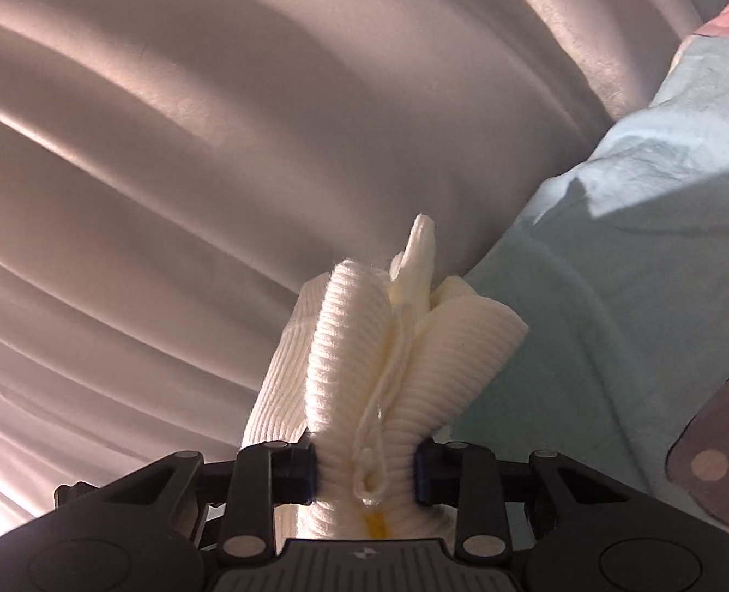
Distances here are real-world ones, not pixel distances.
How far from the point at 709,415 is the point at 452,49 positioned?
28.0 centimetres

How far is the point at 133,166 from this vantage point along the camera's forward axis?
0.985ft

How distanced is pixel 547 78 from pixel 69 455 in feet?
3.077

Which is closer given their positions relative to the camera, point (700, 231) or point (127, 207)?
point (700, 231)

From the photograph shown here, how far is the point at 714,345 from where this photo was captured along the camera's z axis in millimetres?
121

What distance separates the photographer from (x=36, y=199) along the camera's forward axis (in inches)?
11.72

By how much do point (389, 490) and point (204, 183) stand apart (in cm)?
30.2

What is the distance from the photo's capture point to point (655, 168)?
0.582ft

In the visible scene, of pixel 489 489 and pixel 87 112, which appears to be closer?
pixel 489 489

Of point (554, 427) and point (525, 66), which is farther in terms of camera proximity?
point (525, 66)

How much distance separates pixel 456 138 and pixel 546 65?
100 millimetres

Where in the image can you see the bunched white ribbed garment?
(387, 355)

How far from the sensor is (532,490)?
0.078 m

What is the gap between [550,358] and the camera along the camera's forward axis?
0.196 metres

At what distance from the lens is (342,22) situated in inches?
9.57

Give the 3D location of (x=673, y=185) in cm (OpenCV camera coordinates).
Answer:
(16.3, -6.3, 16.4)

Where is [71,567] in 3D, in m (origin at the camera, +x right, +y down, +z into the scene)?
(-0.045, 0.040, 0.039)

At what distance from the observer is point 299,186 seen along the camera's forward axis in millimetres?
334
